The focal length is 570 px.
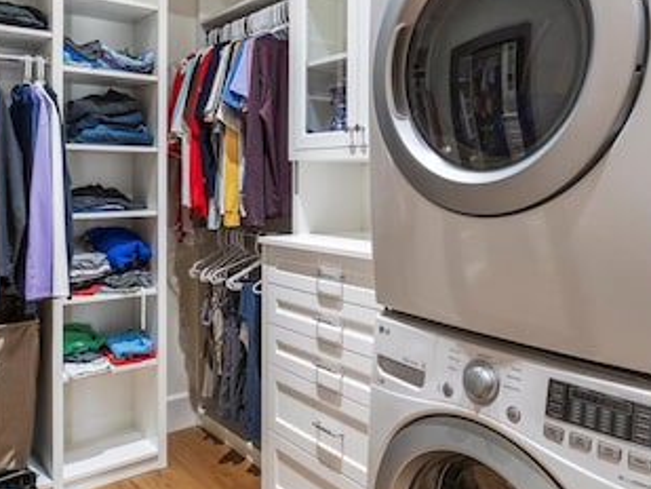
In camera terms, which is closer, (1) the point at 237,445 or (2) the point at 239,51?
(2) the point at 239,51

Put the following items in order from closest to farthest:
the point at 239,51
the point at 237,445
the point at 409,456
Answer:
the point at 409,456 < the point at 239,51 < the point at 237,445

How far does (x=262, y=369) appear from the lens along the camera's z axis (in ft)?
7.06

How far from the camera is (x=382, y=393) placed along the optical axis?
116 centimetres

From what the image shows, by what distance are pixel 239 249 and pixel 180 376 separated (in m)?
0.75

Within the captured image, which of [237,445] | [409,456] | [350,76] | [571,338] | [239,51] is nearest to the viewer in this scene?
[571,338]

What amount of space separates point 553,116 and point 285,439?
1.48m

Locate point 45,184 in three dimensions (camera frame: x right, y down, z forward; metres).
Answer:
(-0.97, -0.21, 1.93)

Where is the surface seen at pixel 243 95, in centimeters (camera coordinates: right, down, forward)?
(-31, -57, 210)

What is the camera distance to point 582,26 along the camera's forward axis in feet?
2.73

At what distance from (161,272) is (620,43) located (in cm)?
194

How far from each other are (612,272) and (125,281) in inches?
75.6

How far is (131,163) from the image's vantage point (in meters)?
2.50

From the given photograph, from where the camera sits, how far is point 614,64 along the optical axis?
771mm

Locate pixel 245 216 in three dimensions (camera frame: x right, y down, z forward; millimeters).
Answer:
(-306, -116, 2140)

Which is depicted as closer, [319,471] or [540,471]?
[540,471]

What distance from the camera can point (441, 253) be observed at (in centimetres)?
103

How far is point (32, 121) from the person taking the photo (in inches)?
75.1

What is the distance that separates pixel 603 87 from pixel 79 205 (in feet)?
6.51

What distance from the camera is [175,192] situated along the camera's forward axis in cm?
261

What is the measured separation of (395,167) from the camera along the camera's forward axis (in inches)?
42.9

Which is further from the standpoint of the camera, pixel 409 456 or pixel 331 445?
pixel 331 445

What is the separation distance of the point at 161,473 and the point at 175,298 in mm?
785
